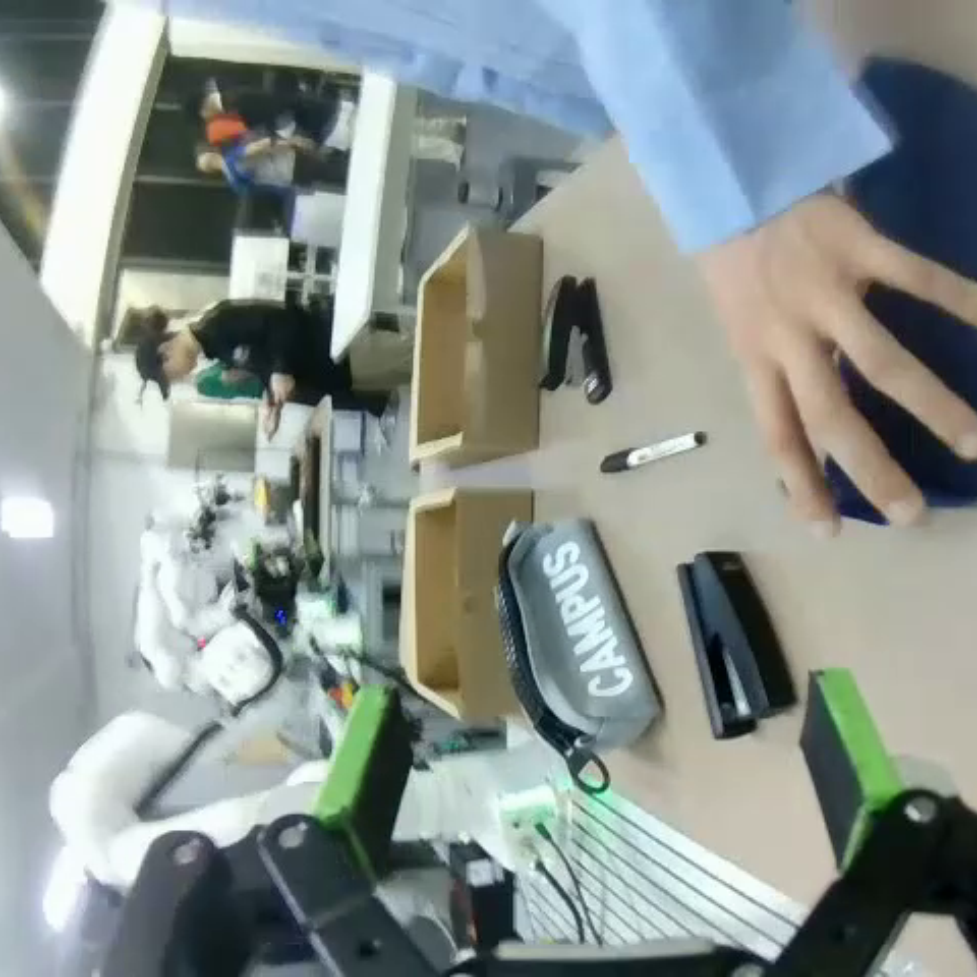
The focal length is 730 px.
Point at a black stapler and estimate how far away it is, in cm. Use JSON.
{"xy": [748, 680], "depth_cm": 42.1}
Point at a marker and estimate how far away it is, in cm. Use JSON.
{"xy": [629, 458], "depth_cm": 58.8}
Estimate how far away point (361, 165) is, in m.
2.128
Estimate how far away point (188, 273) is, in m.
5.703
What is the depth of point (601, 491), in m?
0.649
